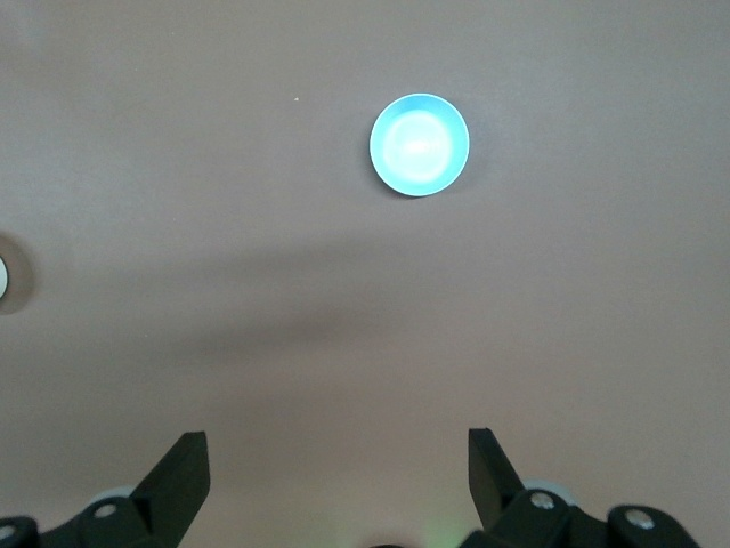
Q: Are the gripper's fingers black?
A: Yes, they are
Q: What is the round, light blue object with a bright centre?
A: A bowl
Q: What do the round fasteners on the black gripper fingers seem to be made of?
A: Metal
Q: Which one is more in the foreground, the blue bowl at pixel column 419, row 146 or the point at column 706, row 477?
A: The blue bowl at pixel column 419, row 146.
